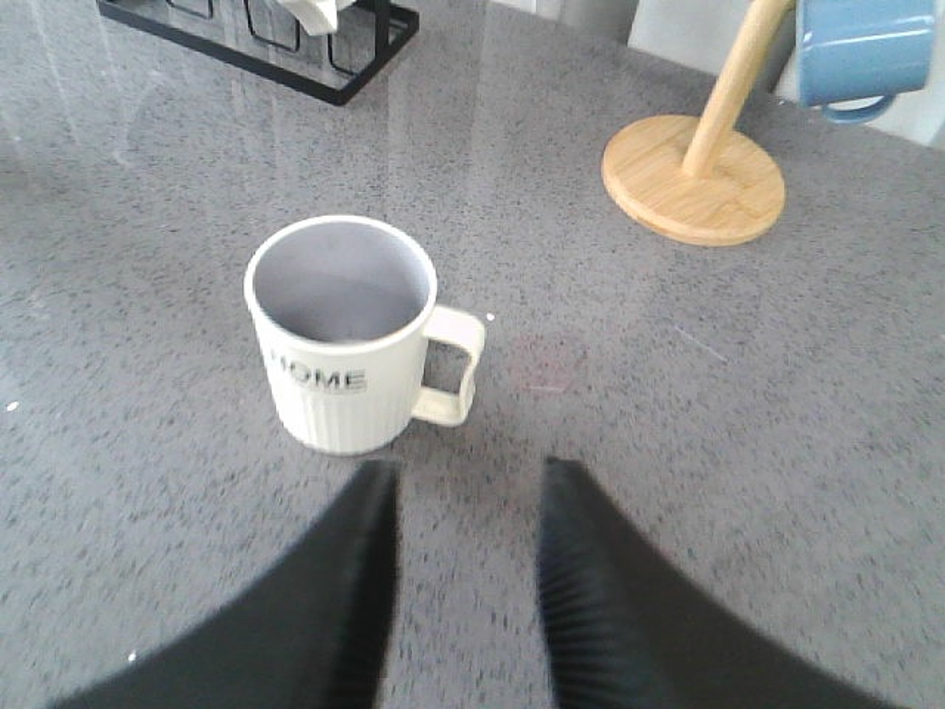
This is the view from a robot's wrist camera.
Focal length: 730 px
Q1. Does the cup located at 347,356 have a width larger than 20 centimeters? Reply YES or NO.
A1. NO.

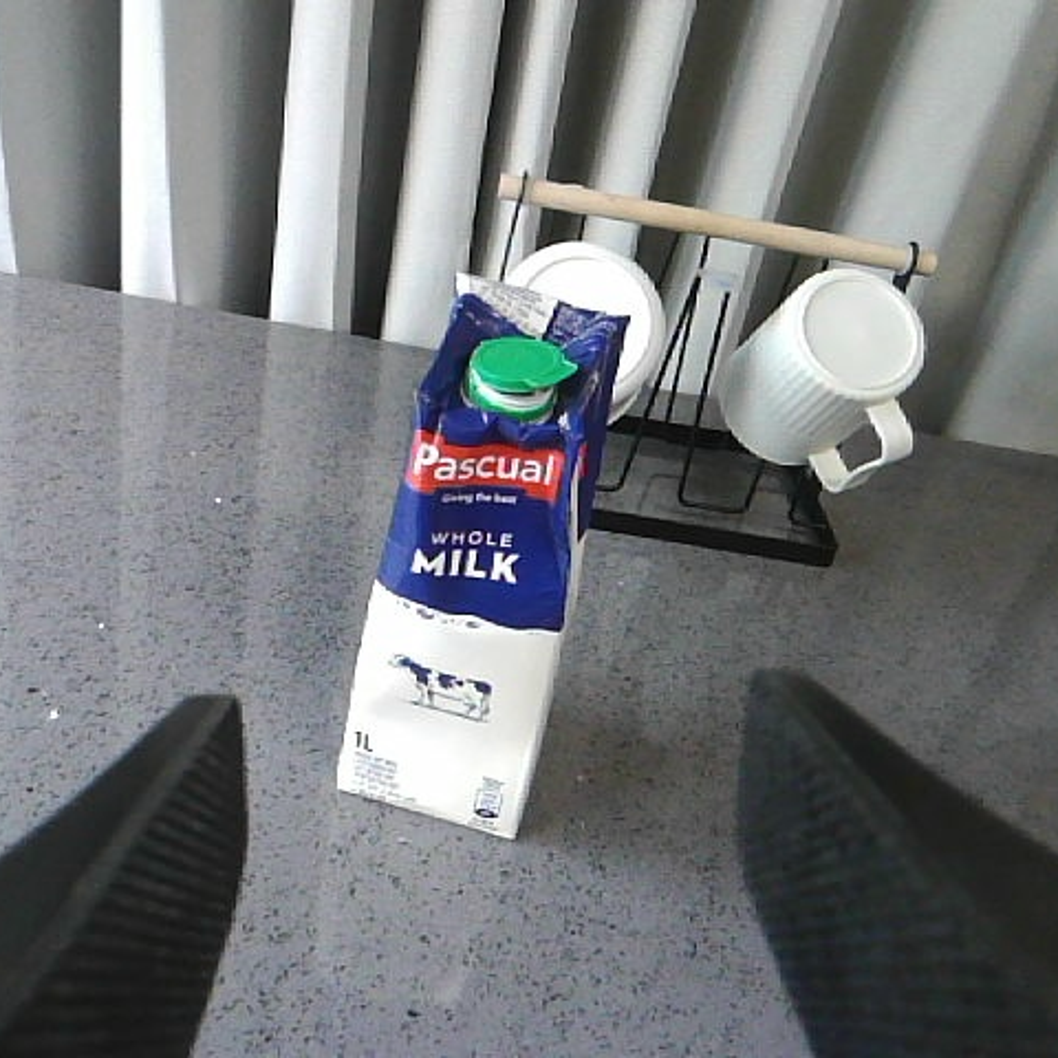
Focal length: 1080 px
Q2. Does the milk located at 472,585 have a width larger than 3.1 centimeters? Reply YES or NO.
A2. YES.

